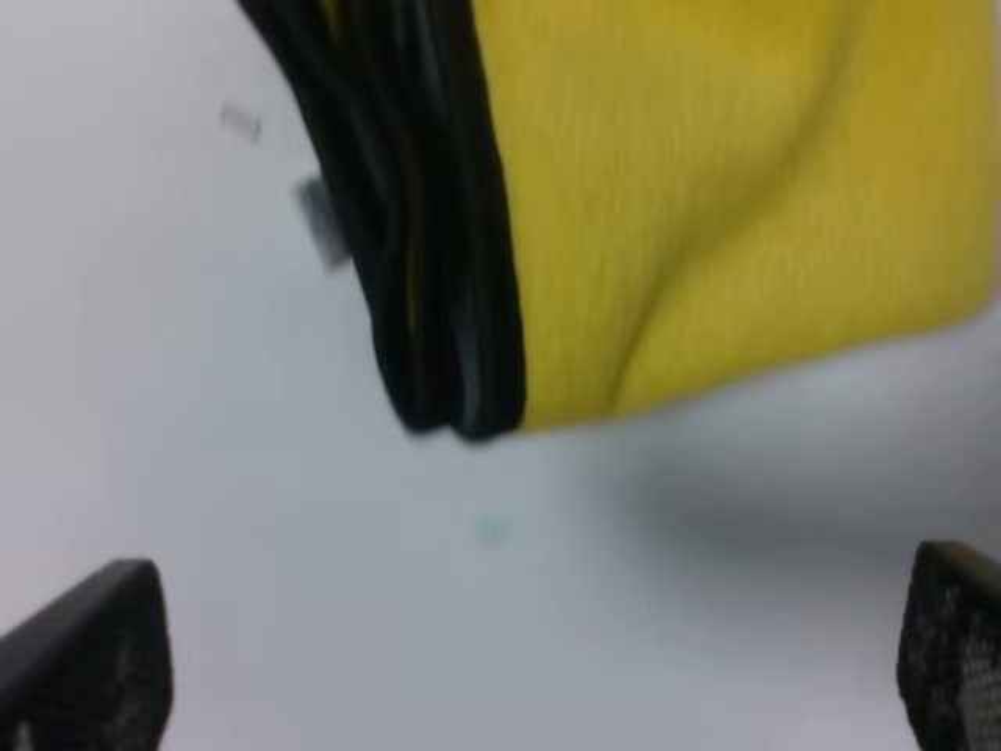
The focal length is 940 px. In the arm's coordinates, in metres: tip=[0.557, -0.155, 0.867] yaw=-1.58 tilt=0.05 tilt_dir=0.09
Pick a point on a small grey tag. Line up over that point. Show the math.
Small grey tag: pixel (321, 219)
Spot straight below the gripper: (515, 324)
Error right in the picture ≈ -0.048 m
Error up in the picture ≈ 0.028 m
Picture right, in the arm's axes = (cos(yaw), sin(yaw)) = (cos(-1.58), sin(-1.58)) = (-0.009, -1.000)
Picture up, in the arm's axes = (-sin(yaw), cos(yaw)) = (1.000, -0.009)
Move = error right × picture right + error up × picture up = -0.048 × (-0.009, -1.000) + 0.028 × (1.000, -0.009) = (0.028, 0.048) m
New position = tip + move = (0.557, -0.155) + (0.028, 0.048) = (0.585, -0.107) m
Distance to move = √(0.028² + 0.048²) = 0.056 m
Lined up already (within 0.02 m)? 0.056 ≥ 0.02, so no
